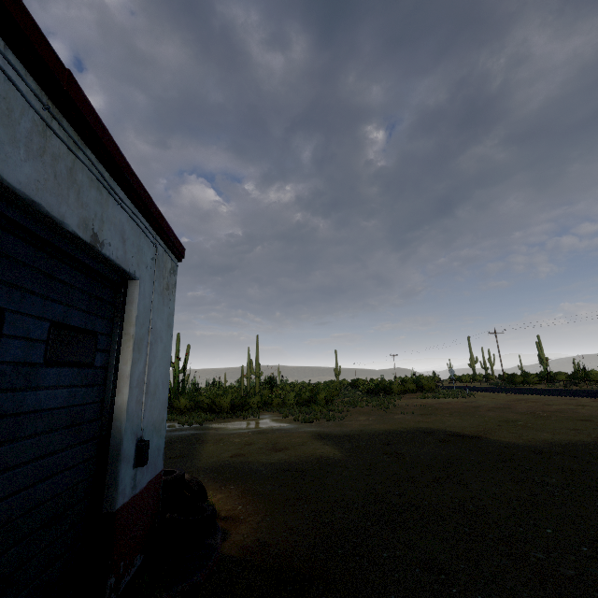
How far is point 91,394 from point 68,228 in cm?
157

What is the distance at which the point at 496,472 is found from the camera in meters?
6.83

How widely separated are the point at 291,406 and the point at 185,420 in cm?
1032

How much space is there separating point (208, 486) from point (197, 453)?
4.06 metres

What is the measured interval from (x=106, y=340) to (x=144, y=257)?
3.63ft

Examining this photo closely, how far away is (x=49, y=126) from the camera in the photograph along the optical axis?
2070 mm

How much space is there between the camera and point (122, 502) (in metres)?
3.09

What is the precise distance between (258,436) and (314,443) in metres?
3.20

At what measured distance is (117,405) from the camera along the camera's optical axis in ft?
10.4

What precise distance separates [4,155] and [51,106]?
661 mm

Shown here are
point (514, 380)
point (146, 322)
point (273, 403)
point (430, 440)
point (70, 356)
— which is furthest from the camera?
point (514, 380)

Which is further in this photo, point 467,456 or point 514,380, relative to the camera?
point 514,380

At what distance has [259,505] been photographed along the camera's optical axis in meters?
5.41

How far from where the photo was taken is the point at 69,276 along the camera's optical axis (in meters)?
2.55

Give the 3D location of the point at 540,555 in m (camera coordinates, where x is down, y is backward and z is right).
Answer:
(3.16, -3.69, 2.98)

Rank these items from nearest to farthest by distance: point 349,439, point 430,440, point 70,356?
point 70,356
point 430,440
point 349,439

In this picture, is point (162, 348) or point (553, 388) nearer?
point (162, 348)

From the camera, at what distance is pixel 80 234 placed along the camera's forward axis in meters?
2.43

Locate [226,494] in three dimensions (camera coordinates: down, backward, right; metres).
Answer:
(3.88, -5.93, -1.44)

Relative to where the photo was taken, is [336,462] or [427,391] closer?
[336,462]

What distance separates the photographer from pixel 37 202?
198 centimetres

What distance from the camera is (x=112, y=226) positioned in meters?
2.93

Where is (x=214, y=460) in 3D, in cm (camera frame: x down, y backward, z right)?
(494, -917, -259)
